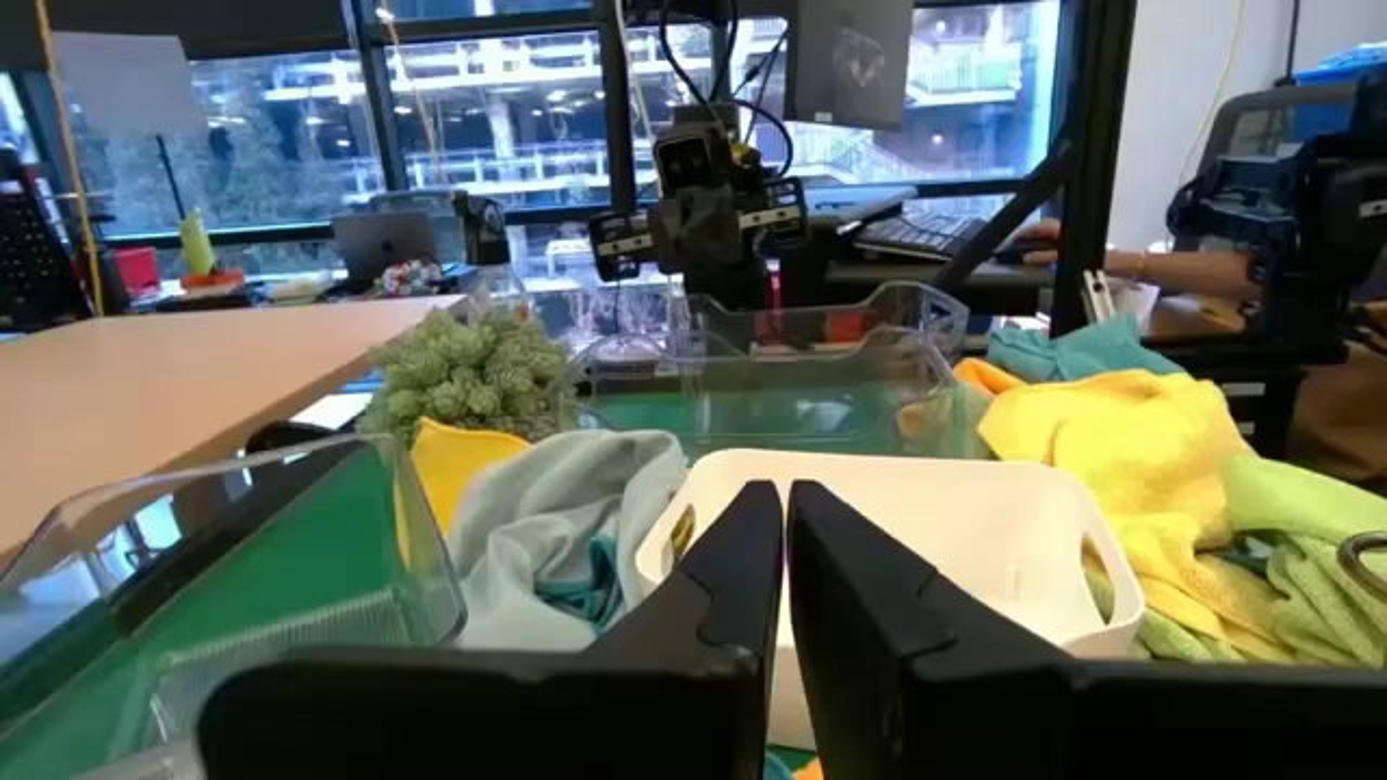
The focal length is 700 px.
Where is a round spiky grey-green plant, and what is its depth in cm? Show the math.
Location: (469, 373)
Edge pixels: (384, 380), (568, 371)
Size in the image = sqrt((568 - 384)^2 + (380 - 371)^2) = 184 px
Physical size ≈ 12.5 cm
Distance from the camera = focal length * physical size / size in the image = 700 * 12.5 / 184 = 47.6 cm
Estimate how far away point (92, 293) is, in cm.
188.7
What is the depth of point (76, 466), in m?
0.59
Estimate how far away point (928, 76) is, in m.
3.29
